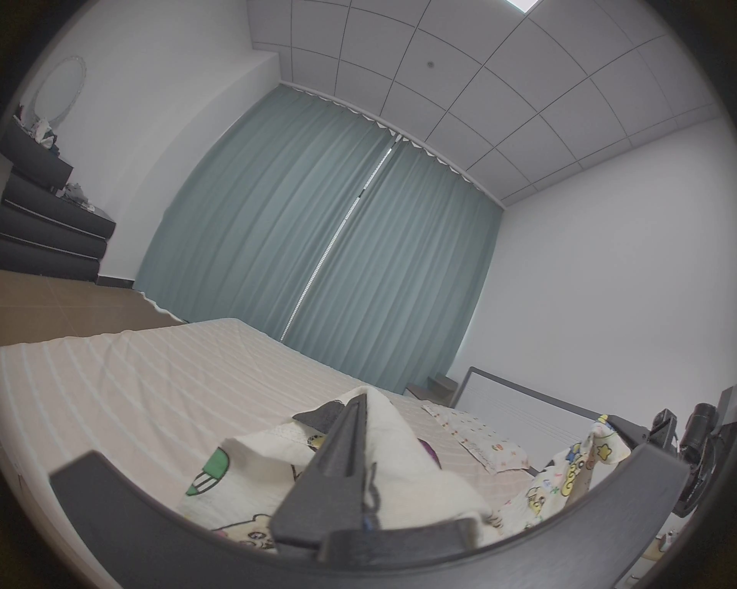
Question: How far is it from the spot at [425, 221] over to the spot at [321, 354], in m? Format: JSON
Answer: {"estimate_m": 1.6}

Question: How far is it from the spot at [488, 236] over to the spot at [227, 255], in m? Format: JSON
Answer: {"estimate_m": 2.8}

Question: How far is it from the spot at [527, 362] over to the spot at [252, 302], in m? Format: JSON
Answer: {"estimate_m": 2.2}

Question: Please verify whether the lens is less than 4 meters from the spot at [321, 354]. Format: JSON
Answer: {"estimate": true}

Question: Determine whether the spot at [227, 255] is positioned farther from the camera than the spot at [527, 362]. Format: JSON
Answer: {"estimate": true}

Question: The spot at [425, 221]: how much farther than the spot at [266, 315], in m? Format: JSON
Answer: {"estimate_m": 0.4}

